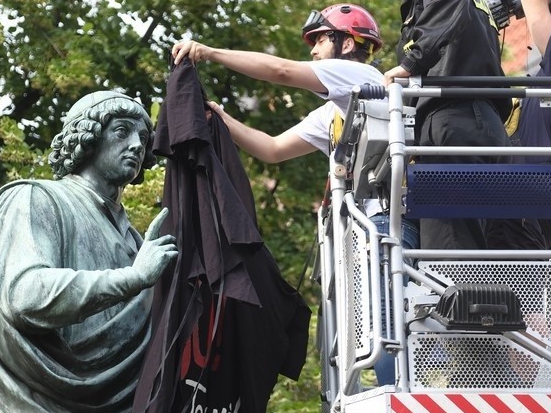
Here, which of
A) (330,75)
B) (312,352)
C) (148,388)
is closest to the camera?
(148,388)

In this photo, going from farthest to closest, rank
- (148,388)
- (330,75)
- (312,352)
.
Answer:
(312,352) > (330,75) > (148,388)

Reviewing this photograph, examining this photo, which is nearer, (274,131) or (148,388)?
(148,388)

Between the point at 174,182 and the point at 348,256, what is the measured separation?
0.79m

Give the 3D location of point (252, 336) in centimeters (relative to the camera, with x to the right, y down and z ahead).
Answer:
(-9, 49, 1153)

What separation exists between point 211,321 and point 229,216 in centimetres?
41

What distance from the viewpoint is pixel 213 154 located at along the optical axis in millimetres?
11686

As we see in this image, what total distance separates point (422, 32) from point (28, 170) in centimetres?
882

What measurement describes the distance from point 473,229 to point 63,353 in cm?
219

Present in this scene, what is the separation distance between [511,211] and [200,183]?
1184 mm

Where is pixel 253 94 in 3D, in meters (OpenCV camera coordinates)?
(-0.19, -0.94, 25.73)

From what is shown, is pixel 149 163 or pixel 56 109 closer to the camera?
pixel 149 163

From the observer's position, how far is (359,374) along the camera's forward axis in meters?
11.4

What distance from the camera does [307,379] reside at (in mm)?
23249

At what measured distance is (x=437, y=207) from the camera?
37.7 ft

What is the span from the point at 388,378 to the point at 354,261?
0.52 meters

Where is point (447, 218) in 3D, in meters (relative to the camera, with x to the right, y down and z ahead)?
(0.66, 0.05, 11.66)

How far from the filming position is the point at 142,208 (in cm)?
1944

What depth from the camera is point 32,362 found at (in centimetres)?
1037

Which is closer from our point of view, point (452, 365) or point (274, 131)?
point (452, 365)

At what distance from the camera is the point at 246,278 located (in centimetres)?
1114

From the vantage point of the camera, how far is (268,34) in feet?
83.4

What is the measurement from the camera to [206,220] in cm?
1136
